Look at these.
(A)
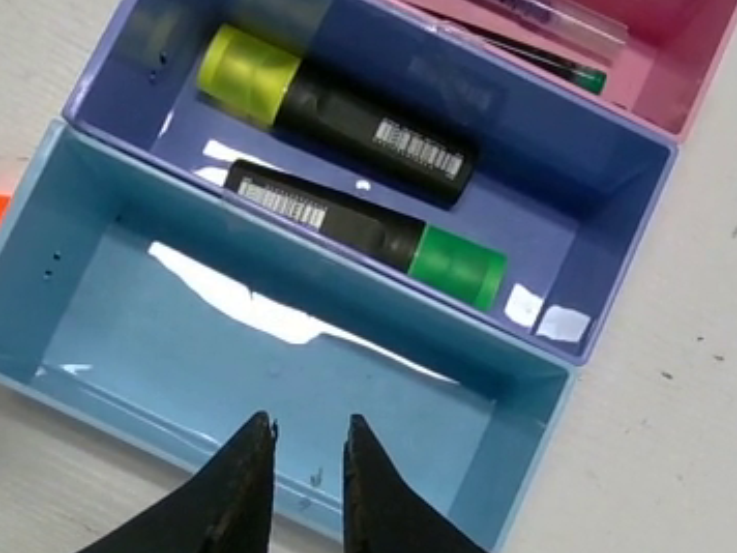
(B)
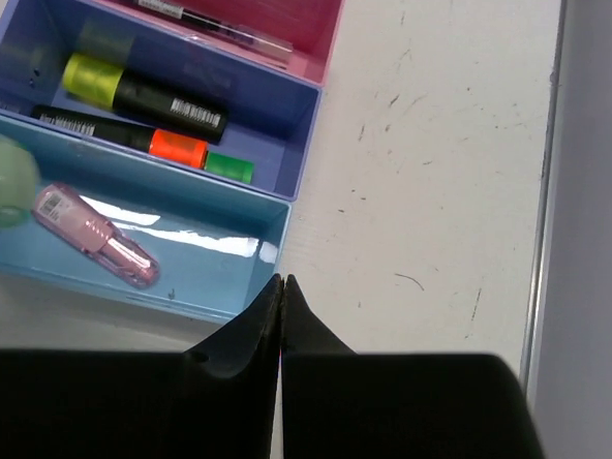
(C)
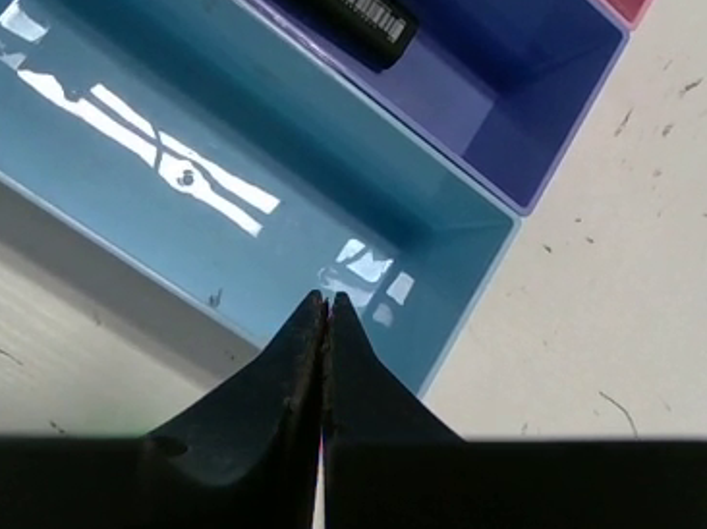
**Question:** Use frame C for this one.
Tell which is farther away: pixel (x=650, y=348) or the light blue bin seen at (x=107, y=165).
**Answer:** Pixel (x=650, y=348).

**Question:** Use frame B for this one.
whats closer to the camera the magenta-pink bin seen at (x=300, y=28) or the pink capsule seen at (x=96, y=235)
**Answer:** The pink capsule.

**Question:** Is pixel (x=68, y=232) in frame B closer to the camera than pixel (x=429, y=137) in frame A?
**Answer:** Yes.

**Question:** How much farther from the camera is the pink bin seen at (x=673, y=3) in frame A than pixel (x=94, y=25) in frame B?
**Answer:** 73 millimeters.

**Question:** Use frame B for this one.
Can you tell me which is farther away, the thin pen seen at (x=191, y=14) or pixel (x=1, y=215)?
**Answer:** The thin pen seen at (x=191, y=14).

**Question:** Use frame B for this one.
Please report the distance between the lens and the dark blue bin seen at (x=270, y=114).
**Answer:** About 282 millimeters.

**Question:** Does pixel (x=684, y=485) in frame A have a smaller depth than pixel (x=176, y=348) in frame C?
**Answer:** No.

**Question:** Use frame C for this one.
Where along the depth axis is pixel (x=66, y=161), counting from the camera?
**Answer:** About 244 millimeters.

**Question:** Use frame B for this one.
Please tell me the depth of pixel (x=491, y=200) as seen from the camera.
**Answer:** About 363 millimeters.

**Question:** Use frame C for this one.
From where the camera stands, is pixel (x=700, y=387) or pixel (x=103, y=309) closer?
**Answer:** Pixel (x=103, y=309).

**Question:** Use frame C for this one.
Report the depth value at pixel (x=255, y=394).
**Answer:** About 95 millimeters.

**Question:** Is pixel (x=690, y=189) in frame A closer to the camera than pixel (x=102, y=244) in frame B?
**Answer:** No.

